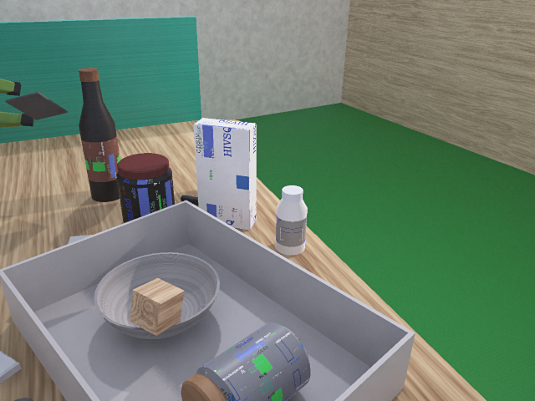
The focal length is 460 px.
Straight-line distance, the bottle at x=98, y=139 to the box at x=226, y=170: 24cm.
Comparing how far the bowl at x=165, y=269 and the bottle at x=98, y=139 are from the camera, the nearer is the bowl.
The bowl at x=165, y=269 measures 14cm across.
The distance from the camera to the tile at x=36, y=105 comes out to 75cm.
